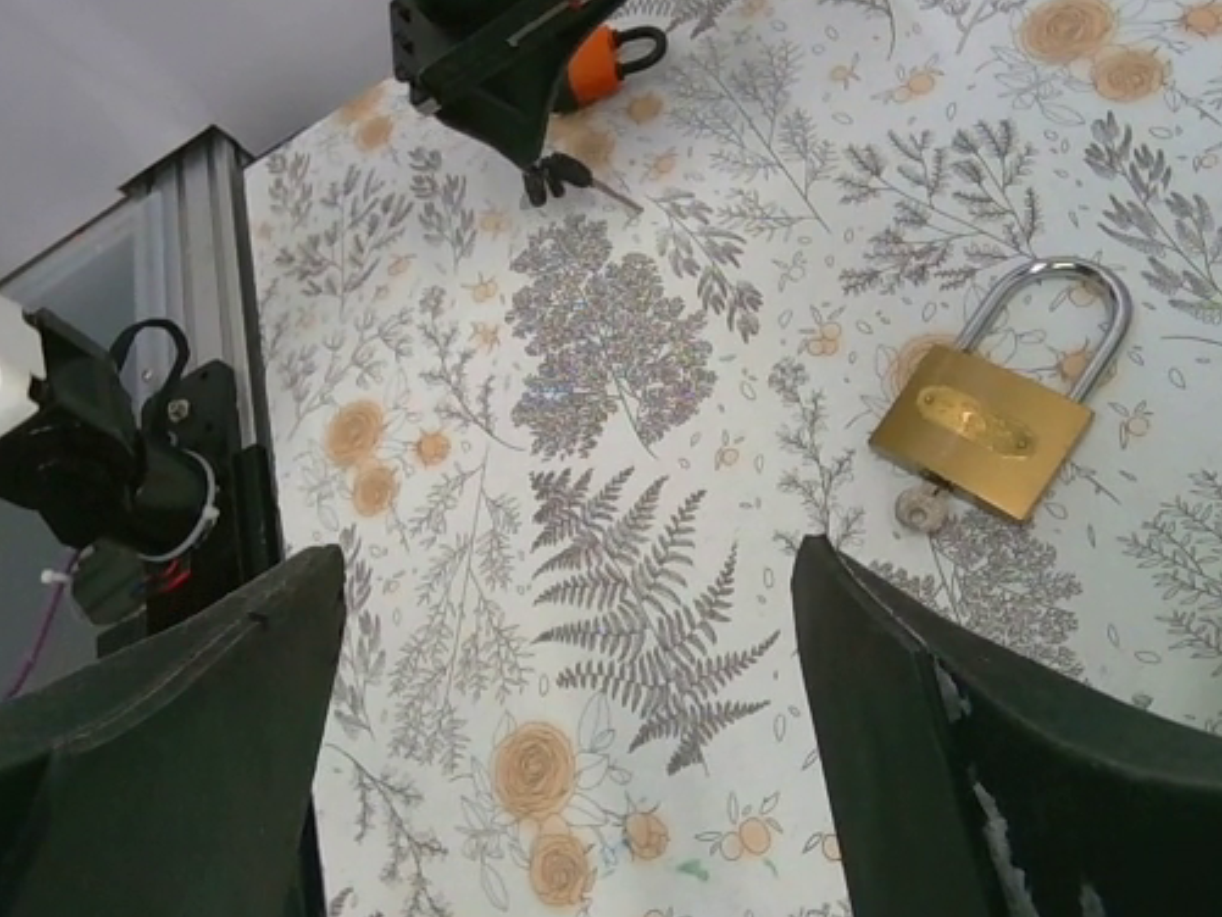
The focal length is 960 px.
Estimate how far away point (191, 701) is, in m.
0.090
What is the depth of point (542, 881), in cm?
38.5
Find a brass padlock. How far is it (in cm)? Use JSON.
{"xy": [986, 432], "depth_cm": 36.2}
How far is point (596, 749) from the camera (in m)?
0.397
